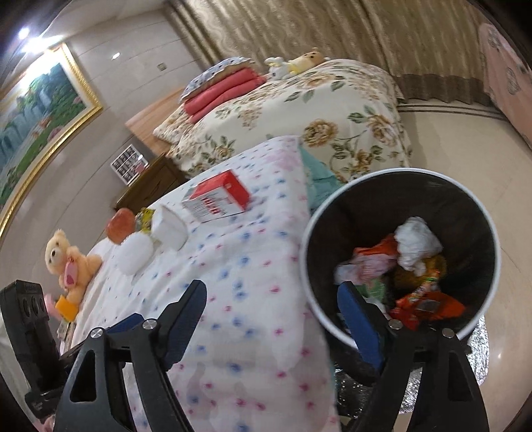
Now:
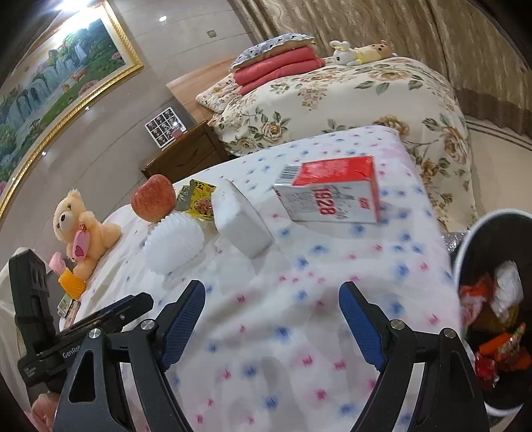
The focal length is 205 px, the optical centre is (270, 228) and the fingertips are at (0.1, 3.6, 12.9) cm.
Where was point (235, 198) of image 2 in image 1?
[161, 215]
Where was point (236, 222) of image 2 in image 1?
[160, 229]
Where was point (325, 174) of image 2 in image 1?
[205, 189]
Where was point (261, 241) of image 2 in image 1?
[181, 239]
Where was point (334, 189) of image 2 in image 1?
[211, 196]
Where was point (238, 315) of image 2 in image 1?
[166, 284]
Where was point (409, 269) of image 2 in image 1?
[251, 233]
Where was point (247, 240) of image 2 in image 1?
[173, 240]
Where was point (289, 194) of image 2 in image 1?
[191, 206]
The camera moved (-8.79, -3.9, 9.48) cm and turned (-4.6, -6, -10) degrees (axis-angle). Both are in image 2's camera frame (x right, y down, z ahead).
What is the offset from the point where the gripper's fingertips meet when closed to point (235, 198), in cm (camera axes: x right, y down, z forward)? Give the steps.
Same point in image 1: (161, 215)
Lens distortion: too large to triangulate
Depth by eye ≈ 17.6 cm
Right of the camera = (x − centre x) × depth ÷ focal length = (235 − 270) × 17.6 ÷ 205 = -3.0 cm
Down from the camera = (y − centre y) × depth ÷ focal length = (198 − 228) × 17.6 ÷ 205 = -2.6 cm
From the fingertips = (right, down, depth) − fingertips = (-3.0, -2.6, 17.6) − (0.1, 3.6, 12.9) = (-3.1, -6.2, 4.7) cm
Between the fingers? no
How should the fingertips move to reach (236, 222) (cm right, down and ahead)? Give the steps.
Same point in image 1: (160, 229)
Lens distortion: too large to triangulate
Depth by eye ≈ 16.1 cm
Right of the camera = (x − centre x) × depth ÷ focal length = (236 − 270) × 16.1 ÷ 205 = -2.7 cm
Down from the camera = (y − centre y) × depth ÷ focal length = (222 − 228) × 16.1 ÷ 205 = -0.5 cm
From the fingertips = (right, down, depth) − fingertips = (-2.7, -0.5, 16.1) − (0.1, 3.6, 12.9) = (-2.8, -4.1, 3.2) cm
Between the fingers? no
